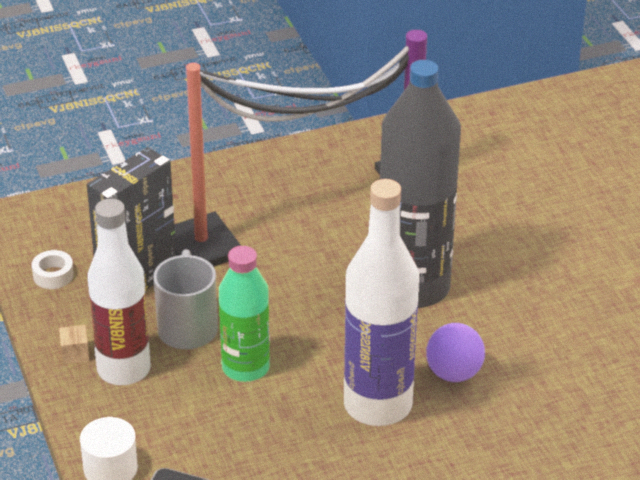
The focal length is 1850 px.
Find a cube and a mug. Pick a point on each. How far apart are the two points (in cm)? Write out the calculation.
Cube: pixel (74, 344), depth ≈ 207.2 cm
Mug: pixel (186, 301), depth ≈ 206.1 cm
Offset across the image ≈ 13.5 cm
Depth offset = 207.2 − 206.1 = 1.1 cm
Distance = √(offset across the image² + depth offset²) = √(13.5² + 1.1²) = 13.5 cm
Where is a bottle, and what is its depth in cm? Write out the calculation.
Location: (244, 318)
Edges: (220, 314), (268, 313)
Span in pixels = √((268 − 220)² + (314 − 313)²) = 48 px
True span ≈ 5.2 cm
Distance = focal length × true span / span in pixels = 1850 × 5.2 / 48 = 200.4 cm
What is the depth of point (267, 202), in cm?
231.2
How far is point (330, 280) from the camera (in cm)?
220.0
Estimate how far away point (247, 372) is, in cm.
206.0
